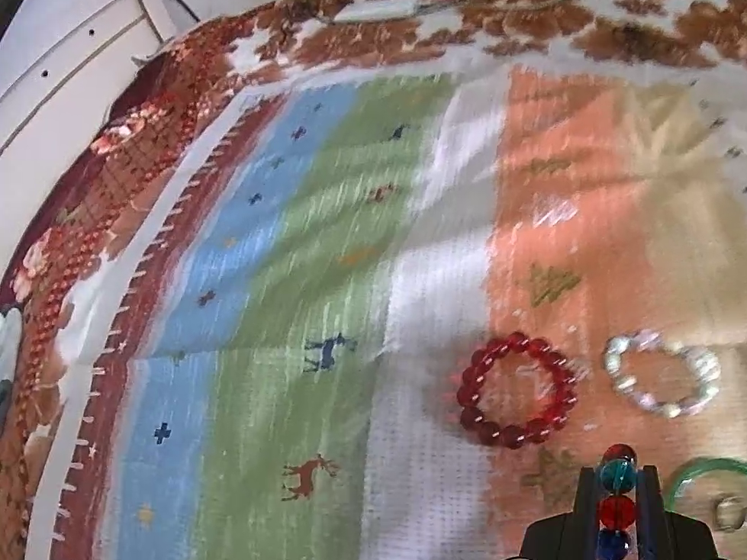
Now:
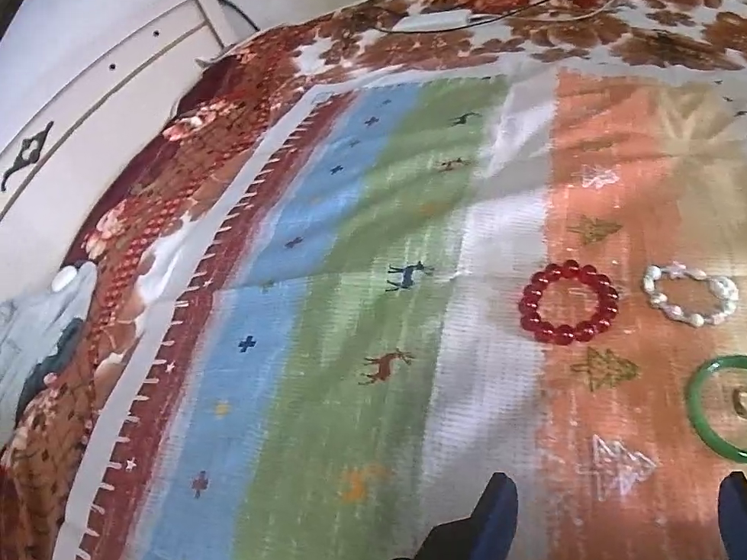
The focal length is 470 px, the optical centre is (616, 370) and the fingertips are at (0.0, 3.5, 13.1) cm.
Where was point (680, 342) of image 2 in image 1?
[651, 441]
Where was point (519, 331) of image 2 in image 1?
[459, 430]
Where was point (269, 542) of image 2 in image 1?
out of view
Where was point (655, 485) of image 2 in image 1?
out of view
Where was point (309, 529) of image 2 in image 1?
out of view
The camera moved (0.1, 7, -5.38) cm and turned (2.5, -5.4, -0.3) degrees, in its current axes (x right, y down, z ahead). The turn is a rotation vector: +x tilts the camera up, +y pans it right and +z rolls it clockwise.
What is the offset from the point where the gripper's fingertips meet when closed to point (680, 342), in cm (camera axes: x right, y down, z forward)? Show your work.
Same point in image 1: (651, 441)
Lens distortion: small
Without the rotation = (651, 441) rotated by (-2.5, 5.4, 0.3) degrees = (696, 463)
Parallax in y = 463 - 342 = 121 px
Pixels from centre = 463 - 370 = 93 px
Depth = (focal length · move down - pixels from centre · move ahead) / parallax = (470 · 7 - 93 · (-5.38)) / 121 = (3290 - (-500.34)) / 121 = 3790.34 / 121 = 31.3 cm
Right of the camera = (x - centre x) · depth / focal length = (680 - 616) · 31.3 / 470 = 4.3 cm
Down from the camera = (y - centre y) · depth / focal length = (342 - 370) · 31.3 / 470 = -1.9 cm
From the fingertips = (right, down, depth) - fingertips = (4.3, -1.9, 31.3) - (0.0, 3.5, 13.1) = (4.3, -5.4, 18.2) cm
Would closing now pinch that exact spot? no
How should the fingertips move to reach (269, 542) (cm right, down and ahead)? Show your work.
Same point in image 1: out of view, so can't triangulate
Depth ≈ 20.1 cm
Right of the camera ≈ -19.8 cm
Down from the camera ≈ 9.8 cm
From the fingertips = (right, down, depth) - fingertips = (-19.8, 9.8, 20.1) - (0.0, 3.5, 13.1) = (-19.8, 6.3, 7.0) cm
Would closing now pinch that exact spot? no
